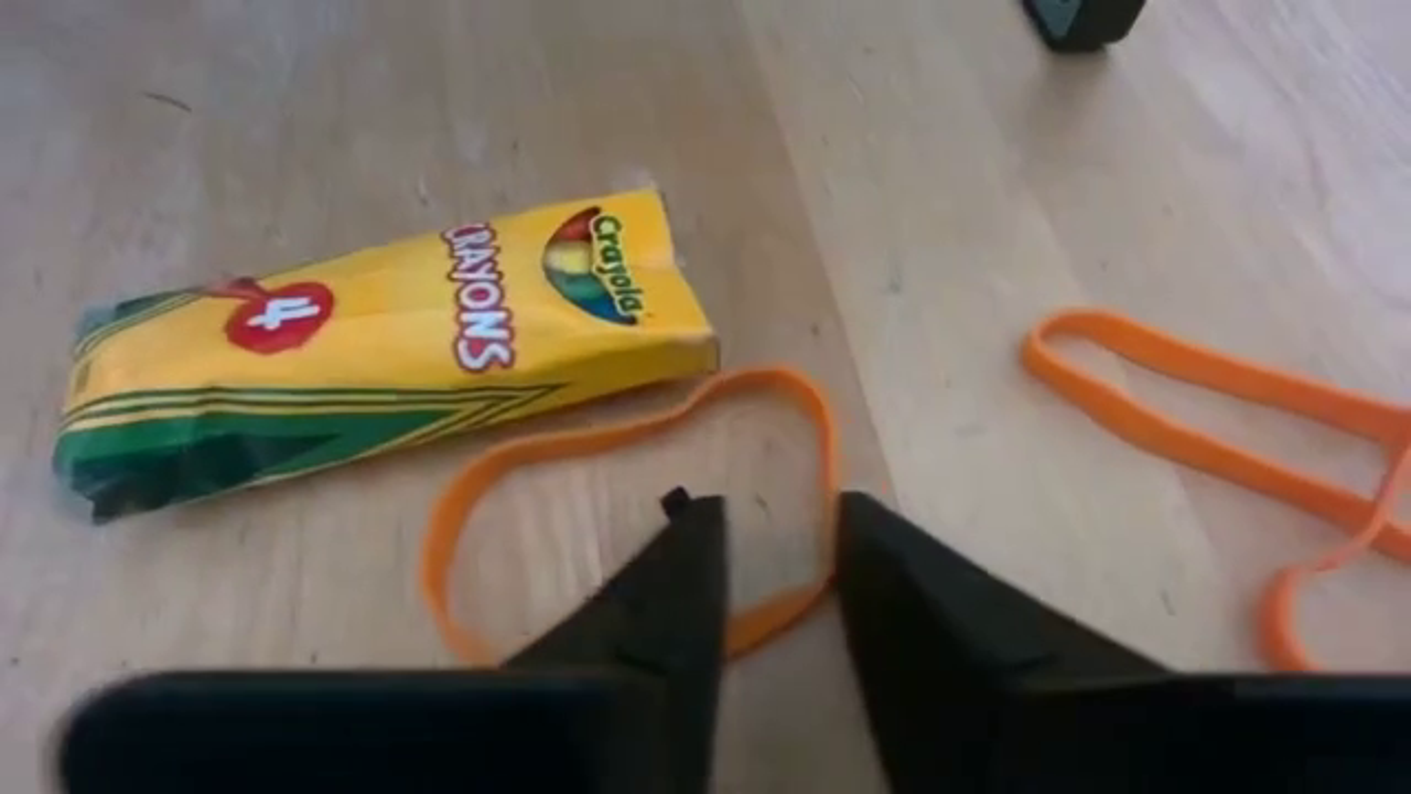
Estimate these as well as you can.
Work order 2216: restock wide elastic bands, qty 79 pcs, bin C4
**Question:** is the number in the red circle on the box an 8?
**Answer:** No, it's a 4.

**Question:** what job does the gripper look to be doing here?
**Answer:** It looks to be reaching down to pick up an item from the wooden tabletop, though nothing is clearly grasped yet.

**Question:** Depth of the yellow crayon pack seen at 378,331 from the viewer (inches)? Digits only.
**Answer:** 3.9

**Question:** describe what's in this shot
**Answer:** A dark two-fingered gripper is over a light wood surface with a yellow and green Crayola crayon pack, some orange rubber-band-like loops and part of a dark object at the top edge.

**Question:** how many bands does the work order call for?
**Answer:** 79 pcs

